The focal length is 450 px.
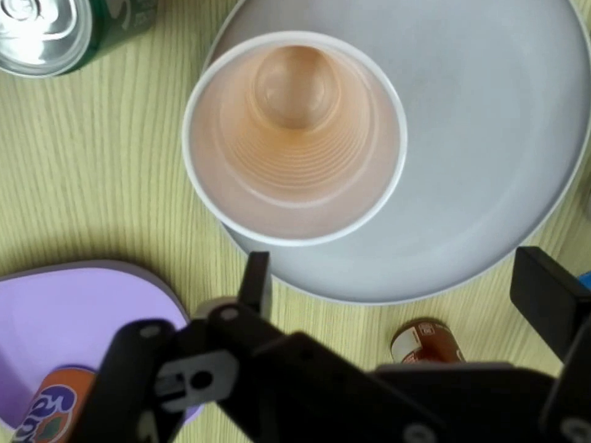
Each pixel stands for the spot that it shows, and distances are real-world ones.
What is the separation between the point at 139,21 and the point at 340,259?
0.700 ft

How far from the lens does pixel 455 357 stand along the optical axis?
0.359 m

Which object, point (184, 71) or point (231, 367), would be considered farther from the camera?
point (184, 71)

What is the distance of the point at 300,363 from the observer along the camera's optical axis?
0.296 ft

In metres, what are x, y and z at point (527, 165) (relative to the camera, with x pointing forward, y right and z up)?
(0.320, 0.167, 0.040)

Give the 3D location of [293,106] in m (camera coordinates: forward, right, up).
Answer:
(0.298, -0.001, 0.076)

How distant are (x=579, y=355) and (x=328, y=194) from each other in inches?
5.77

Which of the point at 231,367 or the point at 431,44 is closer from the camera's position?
the point at 231,367

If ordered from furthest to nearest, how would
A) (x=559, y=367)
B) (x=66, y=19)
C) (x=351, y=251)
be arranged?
(x=559, y=367)
(x=351, y=251)
(x=66, y=19)

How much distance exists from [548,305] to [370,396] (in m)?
0.085

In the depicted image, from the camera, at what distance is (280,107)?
0.976ft

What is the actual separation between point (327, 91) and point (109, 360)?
233 mm

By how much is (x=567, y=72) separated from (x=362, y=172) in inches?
6.92

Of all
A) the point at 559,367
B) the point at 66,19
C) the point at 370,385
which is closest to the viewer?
the point at 370,385

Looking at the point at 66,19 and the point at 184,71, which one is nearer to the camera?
the point at 66,19

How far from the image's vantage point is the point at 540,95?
296 millimetres

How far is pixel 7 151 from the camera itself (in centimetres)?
30.9

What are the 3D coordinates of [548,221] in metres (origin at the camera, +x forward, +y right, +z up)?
(0.347, 0.197, 0.000)

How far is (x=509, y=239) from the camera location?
34.6 centimetres

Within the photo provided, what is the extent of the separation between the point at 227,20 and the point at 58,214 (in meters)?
0.186

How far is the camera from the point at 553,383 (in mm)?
90

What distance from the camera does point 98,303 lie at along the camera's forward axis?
36.2cm

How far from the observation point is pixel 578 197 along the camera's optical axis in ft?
1.105
